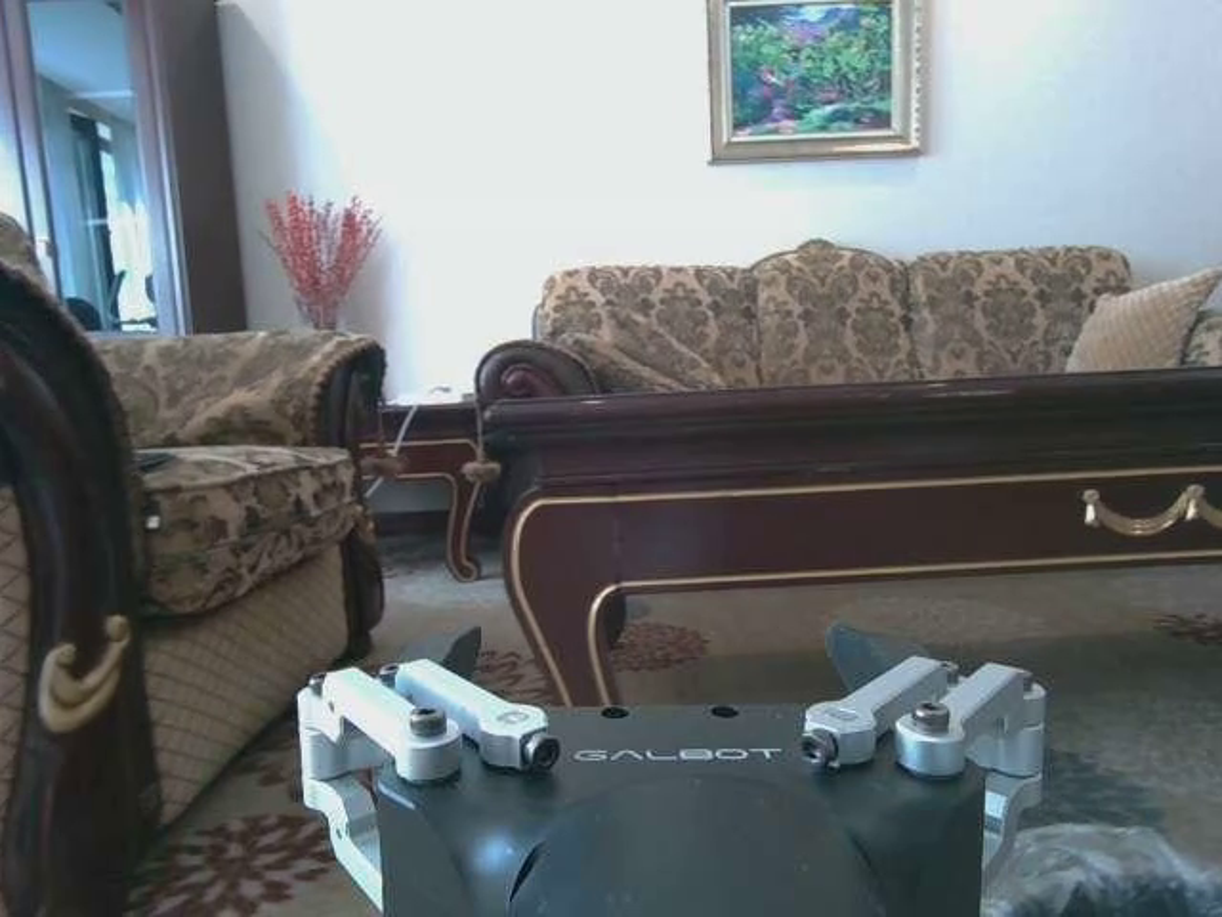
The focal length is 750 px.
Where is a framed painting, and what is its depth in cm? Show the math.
Position in the image: (812, 77)
Endpoints: (711, 81), (921, 81)
Size in the image = 921 - 711 = 210 px
Physical size ≈ 77.1 cm
Depth = focal length · physical size / size in the image = 750 · 77.1 / 210 = 275.4 cm
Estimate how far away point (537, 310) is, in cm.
260.7
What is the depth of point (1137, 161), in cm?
278.0
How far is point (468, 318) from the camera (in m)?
2.847
